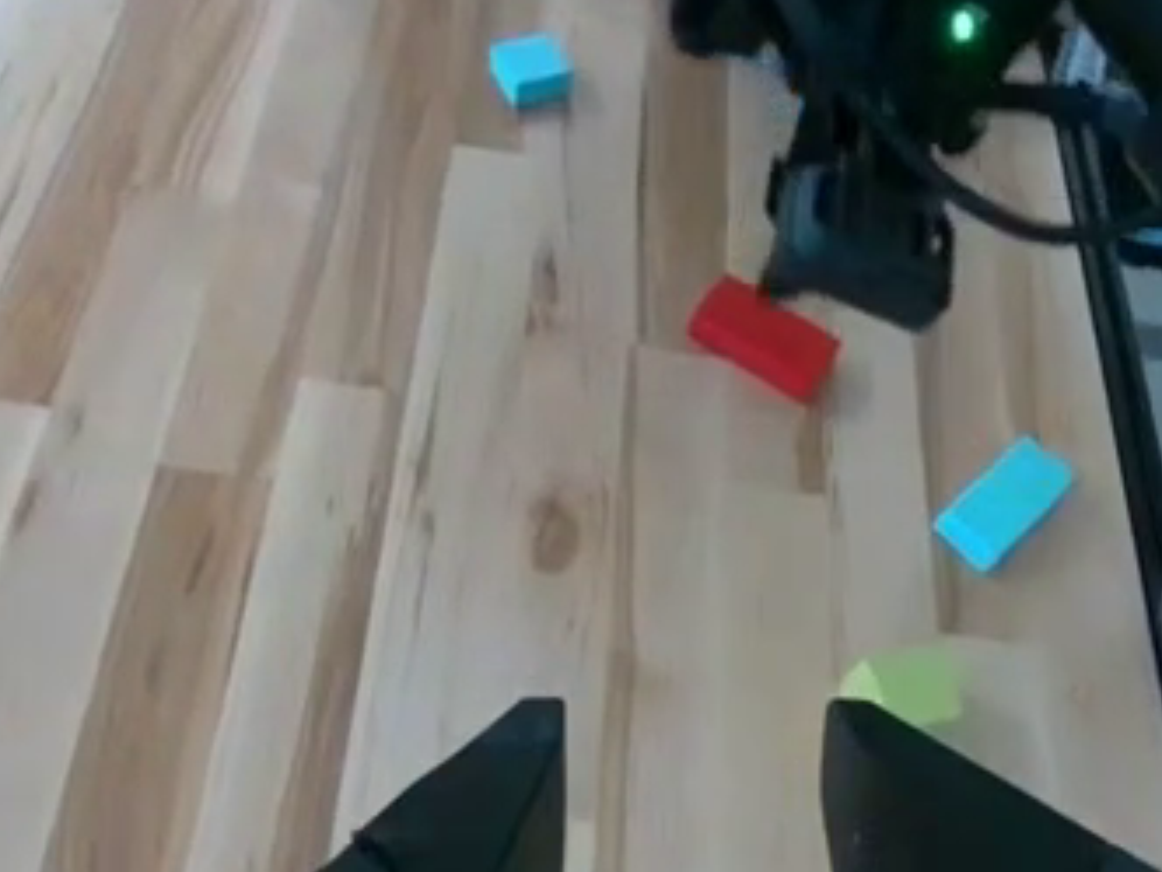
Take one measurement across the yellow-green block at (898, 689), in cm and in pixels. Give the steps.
Physical size ≈ 4.1 cm
Edge pixels: (841, 689), (957, 689)
Apparent size = 957 − 841 = 116 px
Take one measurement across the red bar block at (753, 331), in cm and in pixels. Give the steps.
Physical size ≈ 6.4 cm
Edge pixels: (700, 301), (828, 374)
Apparent size = √((828 − 700)² + (374 − 301)²) = 147 px
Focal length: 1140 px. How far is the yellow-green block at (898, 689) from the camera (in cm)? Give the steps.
Depth = focal length × physical size / apparent size = 1140 × 4.1 / 116 = 40.3 cm
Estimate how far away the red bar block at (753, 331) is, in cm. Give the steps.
Depth = focal length × physical size / apparent size = 1140 × 6.4 / 147 = 49.6 cm
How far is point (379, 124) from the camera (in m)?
0.529
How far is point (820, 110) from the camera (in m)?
0.370
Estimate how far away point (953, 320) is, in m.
0.533
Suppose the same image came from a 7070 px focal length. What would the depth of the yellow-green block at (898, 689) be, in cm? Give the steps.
Depth = focal length × physical size / apparent size = 7070 × 4.1 / 116 = 249.9 cm
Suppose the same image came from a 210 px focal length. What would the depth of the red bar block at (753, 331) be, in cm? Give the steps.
Depth = focal length × physical size / apparent size = 210 × 6.4 / 147 = 9.1 cm
